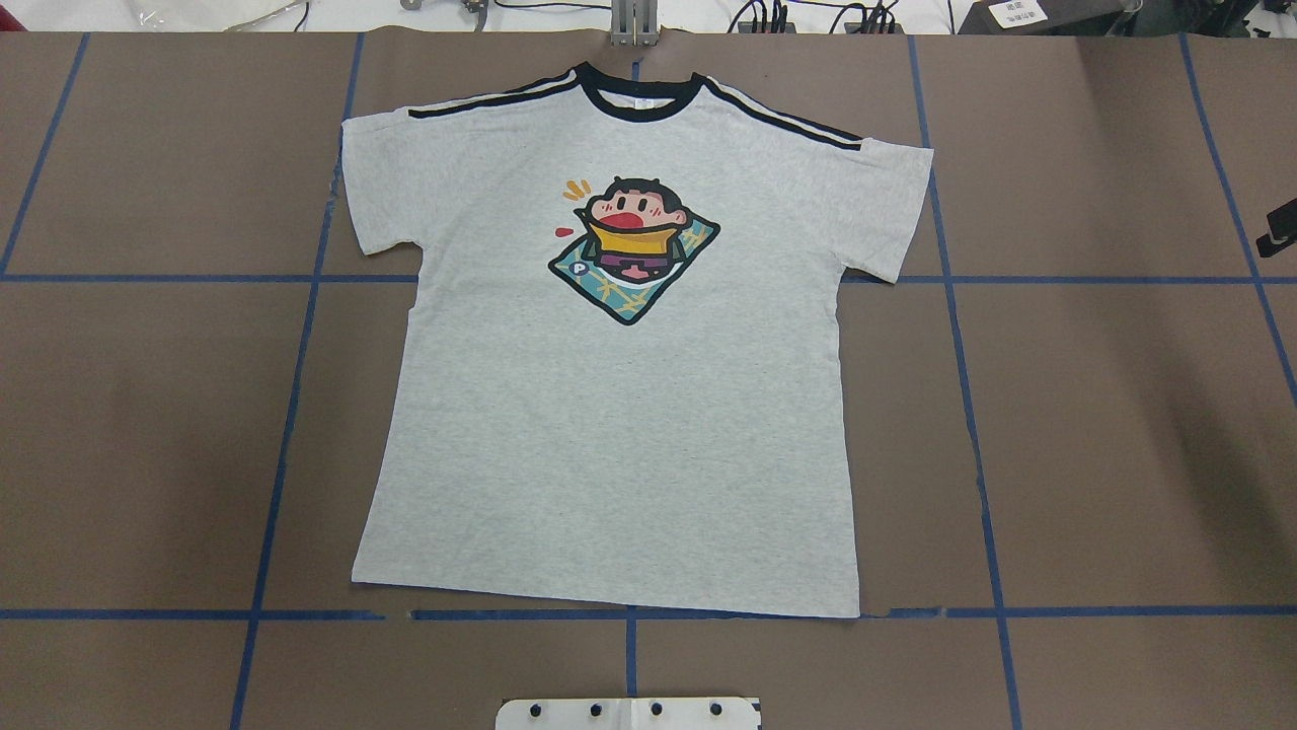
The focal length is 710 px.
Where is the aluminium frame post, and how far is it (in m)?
(633, 21), 0.987 m
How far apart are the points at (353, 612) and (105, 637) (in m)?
0.254
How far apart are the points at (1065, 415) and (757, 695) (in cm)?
48.9
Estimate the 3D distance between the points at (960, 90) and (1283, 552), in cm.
69.4
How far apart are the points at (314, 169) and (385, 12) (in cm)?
41.2
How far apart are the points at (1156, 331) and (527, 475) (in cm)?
79.3
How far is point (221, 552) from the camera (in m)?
0.772
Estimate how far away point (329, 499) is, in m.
0.795
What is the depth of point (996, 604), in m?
0.765
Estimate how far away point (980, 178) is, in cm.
95.7
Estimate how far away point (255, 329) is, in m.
0.868
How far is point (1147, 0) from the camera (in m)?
1.152
